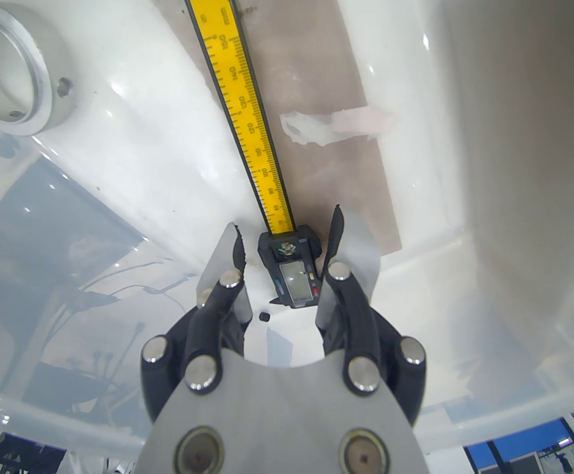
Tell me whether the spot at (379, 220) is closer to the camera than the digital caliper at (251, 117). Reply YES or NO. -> NO.
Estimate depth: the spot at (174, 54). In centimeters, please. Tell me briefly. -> The spot at (174, 54) lies at roughly 7.9 cm from the camera.
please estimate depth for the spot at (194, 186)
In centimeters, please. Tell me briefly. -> The range from the camera to the spot at (194, 186) is 11.3 cm.
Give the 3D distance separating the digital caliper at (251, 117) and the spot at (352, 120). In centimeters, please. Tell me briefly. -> The distance of the digital caliper at (251, 117) from the spot at (352, 120) is about 4.5 cm.
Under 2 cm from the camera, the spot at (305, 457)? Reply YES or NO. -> NO.
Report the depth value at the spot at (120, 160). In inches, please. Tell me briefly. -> The range from the camera to the spot at (120, 160) is 4.0 in.
